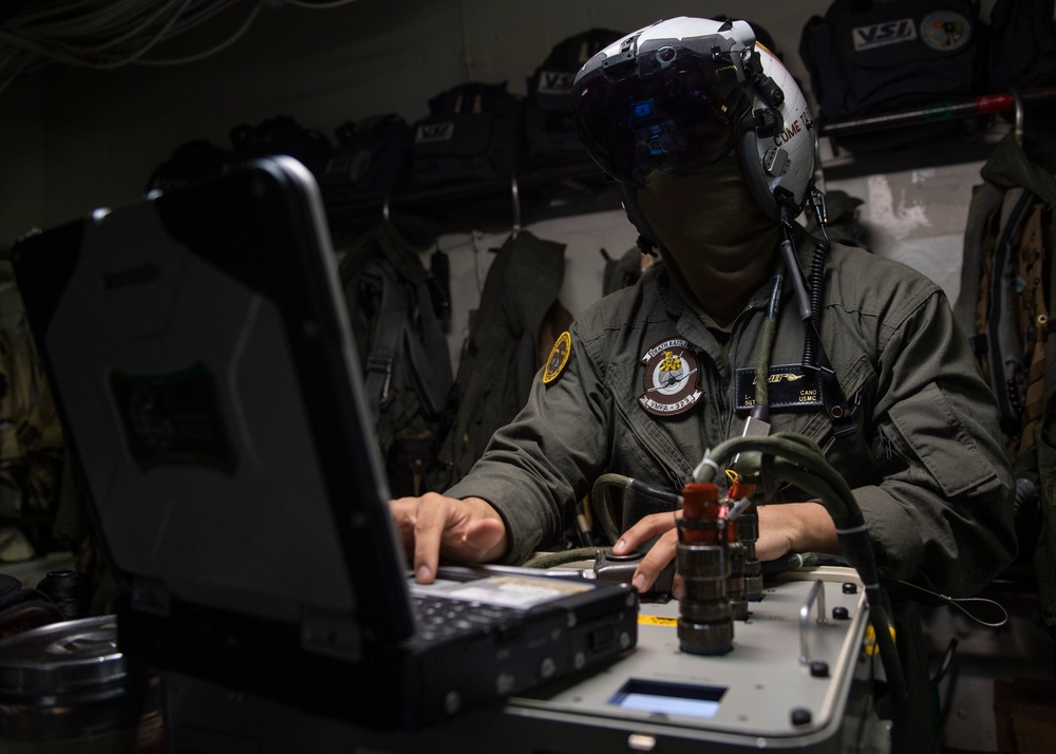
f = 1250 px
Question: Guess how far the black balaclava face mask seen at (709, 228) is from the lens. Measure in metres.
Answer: about 1.604 metres

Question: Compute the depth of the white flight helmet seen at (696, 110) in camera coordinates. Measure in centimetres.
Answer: about 154.6 centimetres

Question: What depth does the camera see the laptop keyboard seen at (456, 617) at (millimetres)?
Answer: about 1004 millimetres

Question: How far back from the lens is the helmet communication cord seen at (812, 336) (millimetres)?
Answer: about 1516 millimetres

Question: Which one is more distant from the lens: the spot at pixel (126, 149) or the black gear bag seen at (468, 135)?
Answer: the spot at pixel (126, 149)

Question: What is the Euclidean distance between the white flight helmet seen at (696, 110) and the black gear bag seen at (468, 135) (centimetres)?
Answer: about 148.7 centimetres

